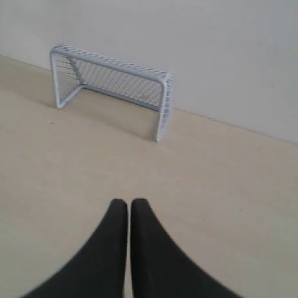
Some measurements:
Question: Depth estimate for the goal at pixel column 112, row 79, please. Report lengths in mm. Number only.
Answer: 598

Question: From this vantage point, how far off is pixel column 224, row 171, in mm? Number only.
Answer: 515

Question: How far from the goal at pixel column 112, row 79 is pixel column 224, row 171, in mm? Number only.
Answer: 268

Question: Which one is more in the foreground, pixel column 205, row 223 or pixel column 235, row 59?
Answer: pixel column 205, row 223

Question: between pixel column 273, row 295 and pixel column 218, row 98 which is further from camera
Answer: pixel column 218, row 98

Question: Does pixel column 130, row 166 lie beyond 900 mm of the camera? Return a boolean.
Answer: False

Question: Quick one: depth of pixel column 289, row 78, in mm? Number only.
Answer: 505

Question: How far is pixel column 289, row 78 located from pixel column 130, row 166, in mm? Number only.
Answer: 284

